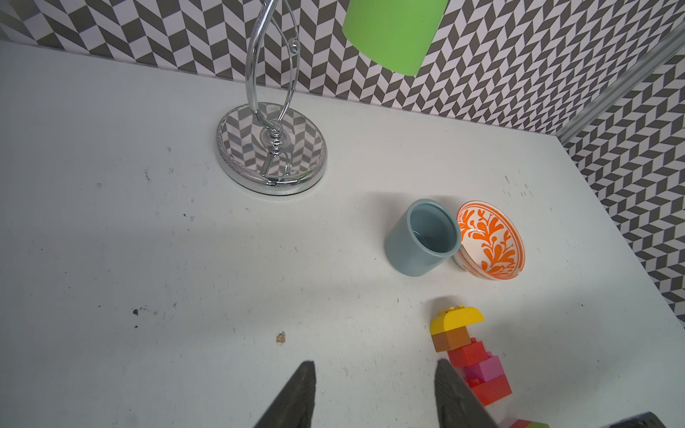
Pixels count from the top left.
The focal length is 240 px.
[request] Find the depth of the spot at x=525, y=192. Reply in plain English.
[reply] Its depth is about 52.2 centimetres.
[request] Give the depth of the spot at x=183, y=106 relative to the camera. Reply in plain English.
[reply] The spot at x=183, y=106 sits about 33.5 centimetres away.
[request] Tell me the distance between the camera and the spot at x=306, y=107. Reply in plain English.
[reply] 41.4 centimetres.
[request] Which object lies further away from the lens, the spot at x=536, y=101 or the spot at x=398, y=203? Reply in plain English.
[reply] My answer is the spot at x=536, y=101.
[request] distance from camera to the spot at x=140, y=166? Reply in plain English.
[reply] I'd estimate 28.0 centimetres.
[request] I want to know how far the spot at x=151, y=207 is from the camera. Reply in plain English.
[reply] Roughly 26.5 centimetres from the viewpoint.
